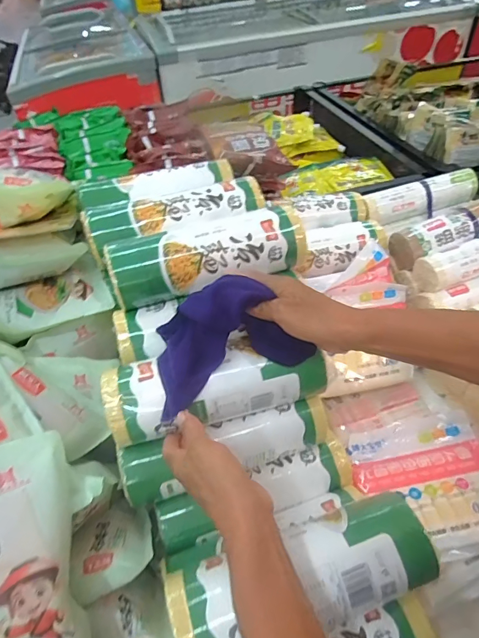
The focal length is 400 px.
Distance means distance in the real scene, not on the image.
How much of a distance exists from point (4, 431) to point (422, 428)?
1.822 feet

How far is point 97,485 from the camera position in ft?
1.347

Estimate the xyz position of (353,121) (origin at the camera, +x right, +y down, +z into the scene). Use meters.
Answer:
(0.350, -0.608, 1.243)

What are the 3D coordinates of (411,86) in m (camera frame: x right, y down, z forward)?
(0.626, -0.848, 1.477)

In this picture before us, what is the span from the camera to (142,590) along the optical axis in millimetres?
423

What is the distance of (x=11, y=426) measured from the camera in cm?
40.5

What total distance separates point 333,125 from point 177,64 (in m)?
1.390

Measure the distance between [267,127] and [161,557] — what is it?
1.206 metres

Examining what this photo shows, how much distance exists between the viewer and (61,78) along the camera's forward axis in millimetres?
2226

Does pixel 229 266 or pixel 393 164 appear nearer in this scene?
pixel 229 266

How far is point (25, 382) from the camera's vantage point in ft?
1.500

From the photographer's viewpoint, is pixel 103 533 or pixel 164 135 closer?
pixel 103 533

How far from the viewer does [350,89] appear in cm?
141.4

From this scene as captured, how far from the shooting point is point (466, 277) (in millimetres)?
648

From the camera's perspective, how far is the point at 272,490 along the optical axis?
48.2cm

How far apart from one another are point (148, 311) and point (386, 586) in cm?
36.4

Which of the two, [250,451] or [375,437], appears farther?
[375,437]

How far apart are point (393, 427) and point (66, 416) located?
1.534ft

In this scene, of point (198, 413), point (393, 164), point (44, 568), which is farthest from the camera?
point (393, 164)

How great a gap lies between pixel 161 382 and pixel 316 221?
1.477 feet

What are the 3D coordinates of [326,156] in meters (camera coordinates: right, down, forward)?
(0.266, -0.497, 1.238)

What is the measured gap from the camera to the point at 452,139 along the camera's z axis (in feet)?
3.189

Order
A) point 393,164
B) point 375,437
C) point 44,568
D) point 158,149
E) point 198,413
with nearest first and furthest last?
point 44,568 < point 198,413 < point 375,437 < point 158,149 < point 393,164
